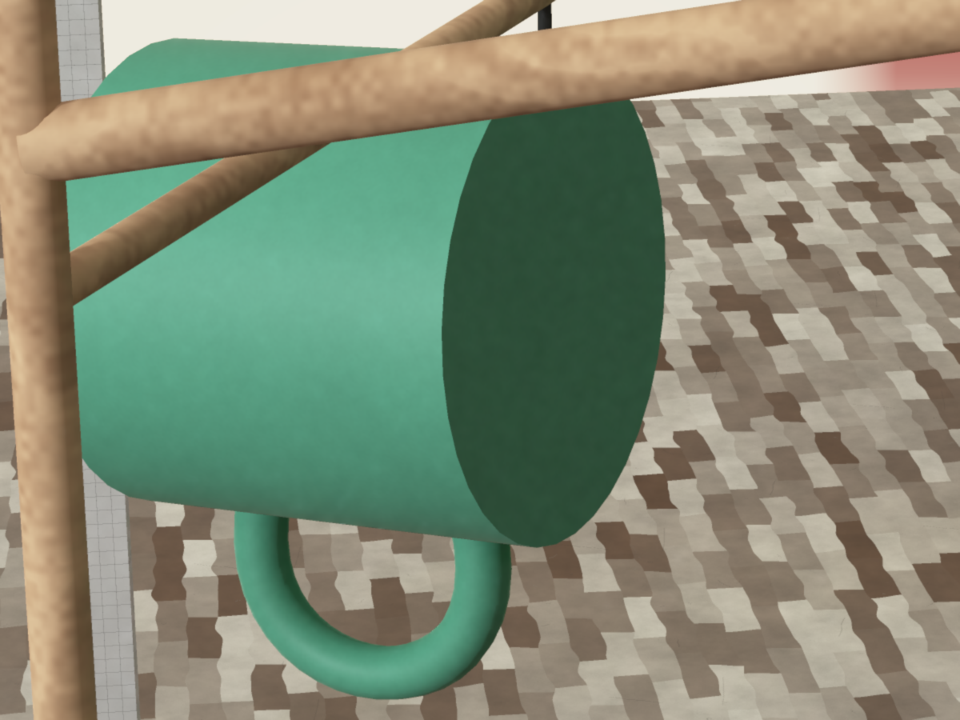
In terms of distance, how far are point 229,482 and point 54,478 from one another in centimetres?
14.1

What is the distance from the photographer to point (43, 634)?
451 millimetres

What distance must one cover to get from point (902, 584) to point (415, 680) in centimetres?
242.7

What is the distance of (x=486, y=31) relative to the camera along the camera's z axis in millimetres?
540

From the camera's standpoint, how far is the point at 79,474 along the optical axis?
1.465 ft

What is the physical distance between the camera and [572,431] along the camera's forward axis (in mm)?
588

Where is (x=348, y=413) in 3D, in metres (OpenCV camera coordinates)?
(-0.021, 0.009, 0.557)

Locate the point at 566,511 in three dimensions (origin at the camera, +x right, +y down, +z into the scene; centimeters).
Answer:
(1.5, 2.6, 58.9)

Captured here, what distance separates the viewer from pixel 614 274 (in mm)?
598

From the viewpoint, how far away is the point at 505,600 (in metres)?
0.603

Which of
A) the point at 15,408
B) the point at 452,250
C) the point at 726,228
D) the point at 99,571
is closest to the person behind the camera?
the point at 15,408

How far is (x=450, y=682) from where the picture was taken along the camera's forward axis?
613 mm

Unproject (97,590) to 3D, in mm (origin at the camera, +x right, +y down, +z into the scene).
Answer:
(-256, 154, 2283)

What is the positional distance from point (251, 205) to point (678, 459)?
2.758m

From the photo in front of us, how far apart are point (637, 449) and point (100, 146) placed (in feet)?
9.580

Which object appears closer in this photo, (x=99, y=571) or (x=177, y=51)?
(x=177, y=51)

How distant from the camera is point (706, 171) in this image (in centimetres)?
427.2

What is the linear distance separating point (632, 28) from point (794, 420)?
9.875ft

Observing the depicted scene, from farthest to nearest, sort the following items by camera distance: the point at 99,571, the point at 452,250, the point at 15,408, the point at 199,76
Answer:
the point at 99,571
the point at 199,76
the point at 452,250
the point at 15,408

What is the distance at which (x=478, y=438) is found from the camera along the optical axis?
55.8 centimetres

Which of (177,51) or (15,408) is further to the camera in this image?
(177,51)

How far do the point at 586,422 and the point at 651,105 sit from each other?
4.014m
